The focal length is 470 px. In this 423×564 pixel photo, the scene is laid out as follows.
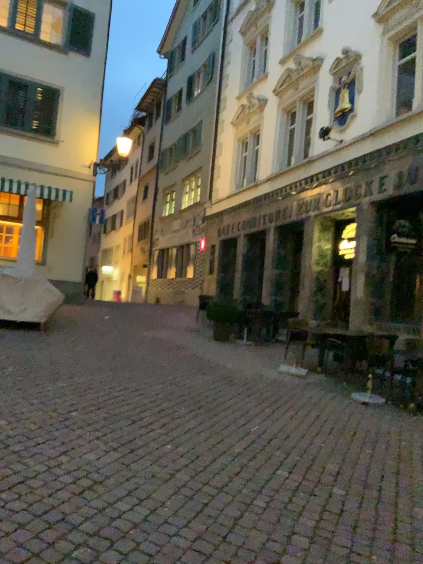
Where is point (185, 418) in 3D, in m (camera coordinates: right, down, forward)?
(-0.24, 1.34, 4.41)

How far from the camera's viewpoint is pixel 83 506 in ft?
8.51

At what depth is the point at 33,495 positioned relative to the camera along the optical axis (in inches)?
103

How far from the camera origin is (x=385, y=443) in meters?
4.44

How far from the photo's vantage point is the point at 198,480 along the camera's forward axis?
315 cm

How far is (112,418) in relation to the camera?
13.4 ft

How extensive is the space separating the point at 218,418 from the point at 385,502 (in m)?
1.72

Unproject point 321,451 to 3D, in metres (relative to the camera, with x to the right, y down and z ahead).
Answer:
(0.95, 1.50, 4.00)

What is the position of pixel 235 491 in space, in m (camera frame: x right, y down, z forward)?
(0.16, 1.41, 3.07)

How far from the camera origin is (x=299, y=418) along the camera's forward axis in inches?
188

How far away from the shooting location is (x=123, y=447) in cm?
350

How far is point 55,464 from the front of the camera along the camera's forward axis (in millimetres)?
3037

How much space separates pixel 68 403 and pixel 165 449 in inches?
46.6

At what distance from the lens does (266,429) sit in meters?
4.36
